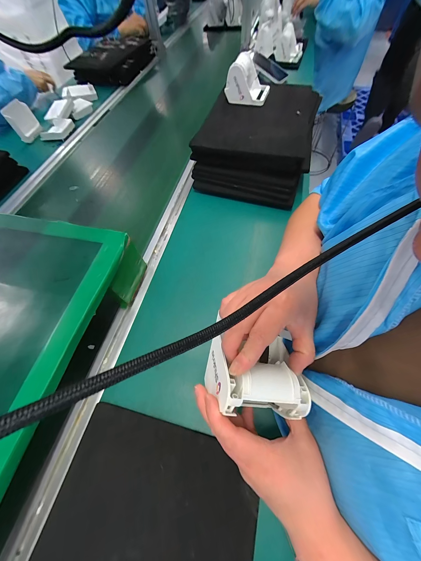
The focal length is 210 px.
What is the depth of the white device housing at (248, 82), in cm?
52.5
